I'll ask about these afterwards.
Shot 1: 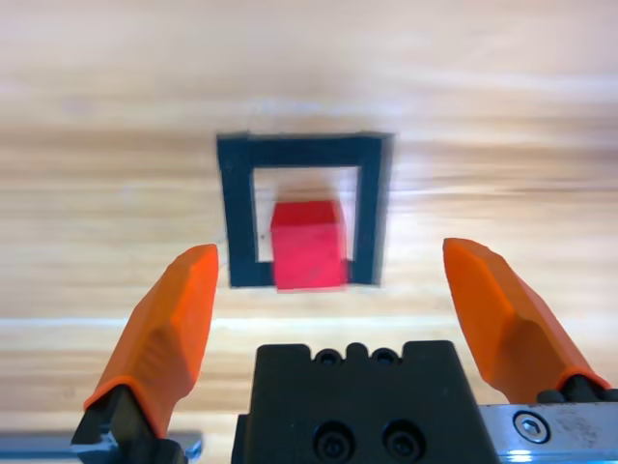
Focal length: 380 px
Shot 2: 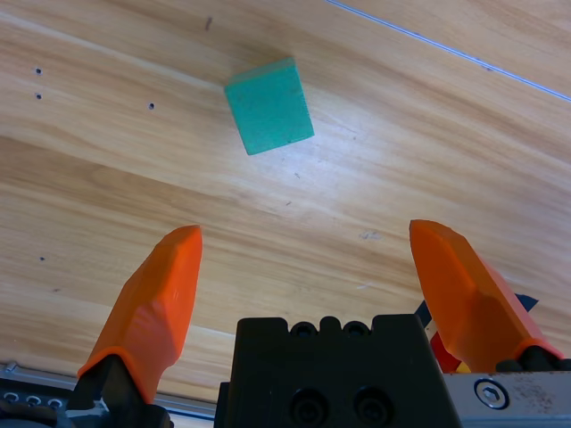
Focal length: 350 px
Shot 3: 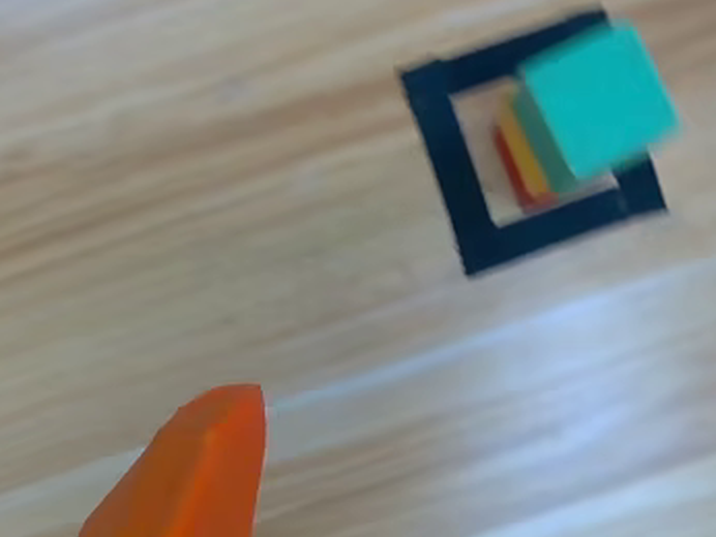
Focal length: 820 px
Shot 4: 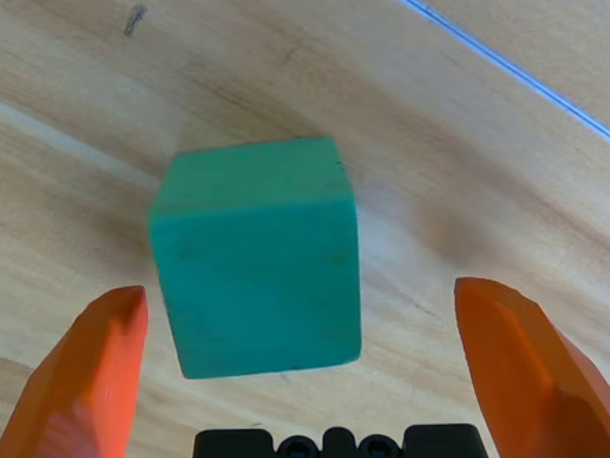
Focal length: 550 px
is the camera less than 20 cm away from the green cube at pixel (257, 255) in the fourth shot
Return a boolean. true
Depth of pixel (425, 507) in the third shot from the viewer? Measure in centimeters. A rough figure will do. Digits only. 38
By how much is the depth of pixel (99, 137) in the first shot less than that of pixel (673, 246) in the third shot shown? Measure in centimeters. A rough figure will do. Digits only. 16
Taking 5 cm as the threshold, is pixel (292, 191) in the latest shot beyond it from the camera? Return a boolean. true
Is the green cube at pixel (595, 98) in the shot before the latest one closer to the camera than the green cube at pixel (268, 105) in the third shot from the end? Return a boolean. false
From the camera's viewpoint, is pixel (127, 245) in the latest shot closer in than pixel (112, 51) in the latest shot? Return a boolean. false
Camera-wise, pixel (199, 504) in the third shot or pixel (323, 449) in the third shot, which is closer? pixel (199, 504) in the third shot
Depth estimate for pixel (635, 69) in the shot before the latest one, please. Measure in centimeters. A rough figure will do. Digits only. 29
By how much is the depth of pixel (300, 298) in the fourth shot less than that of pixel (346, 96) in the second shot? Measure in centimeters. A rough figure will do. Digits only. 12
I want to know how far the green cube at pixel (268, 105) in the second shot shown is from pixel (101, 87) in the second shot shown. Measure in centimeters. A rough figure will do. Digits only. 11
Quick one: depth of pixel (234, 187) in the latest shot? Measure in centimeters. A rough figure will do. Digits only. 11
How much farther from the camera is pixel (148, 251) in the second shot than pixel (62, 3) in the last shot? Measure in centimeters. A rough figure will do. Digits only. 17
